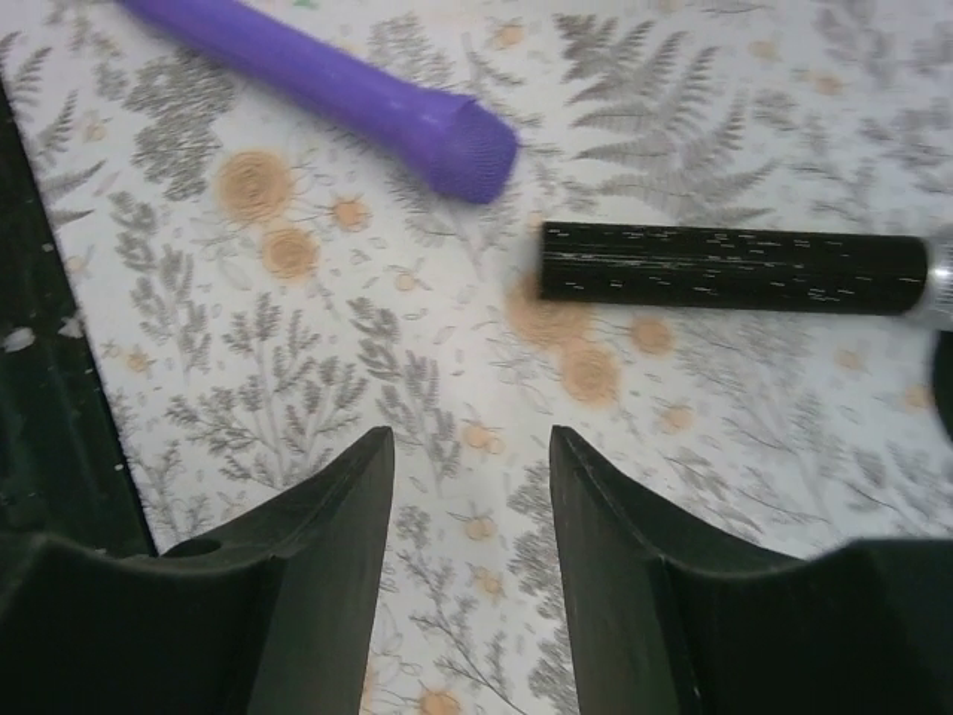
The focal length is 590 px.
<question>How far are the pincers' tips from the black glitter microphone? Report lengths in millimeters.</question>
<answer>It's 204 mm.</answer>
